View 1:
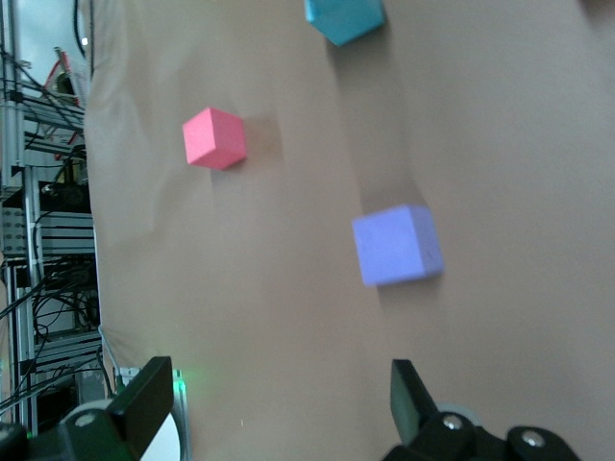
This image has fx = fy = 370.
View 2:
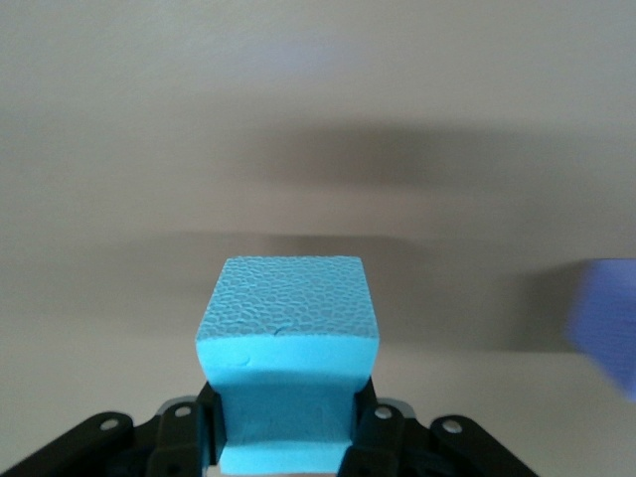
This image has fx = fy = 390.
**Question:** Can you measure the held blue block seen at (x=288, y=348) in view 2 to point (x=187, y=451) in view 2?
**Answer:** 3.9 cm or so.

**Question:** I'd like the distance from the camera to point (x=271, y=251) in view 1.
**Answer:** The depth is 49.7 cm.

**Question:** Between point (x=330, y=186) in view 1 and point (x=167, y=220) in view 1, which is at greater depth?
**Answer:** Point (x=167, y=220) in view 1 sits farther back.

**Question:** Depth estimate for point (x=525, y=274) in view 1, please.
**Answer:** Point (x=525, y=274) in view 1 sits about 32.5 cm away.

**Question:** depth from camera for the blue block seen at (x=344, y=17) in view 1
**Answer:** Estimated at 39.2 cm.

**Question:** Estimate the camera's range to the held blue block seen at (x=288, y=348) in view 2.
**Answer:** The camera is 11.8 cm from the held blue block seen at (x=288, y=348) in view 2.

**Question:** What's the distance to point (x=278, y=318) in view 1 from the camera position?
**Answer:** Looks like 48.7 cm.

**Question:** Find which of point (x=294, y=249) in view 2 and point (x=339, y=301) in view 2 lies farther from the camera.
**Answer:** Probably point (x=294, y=249) in view 2.

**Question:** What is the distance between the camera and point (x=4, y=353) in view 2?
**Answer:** About 26.2 cm from the camera.

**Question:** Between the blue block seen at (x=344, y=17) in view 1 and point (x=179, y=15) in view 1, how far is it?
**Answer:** ~38.6 cm

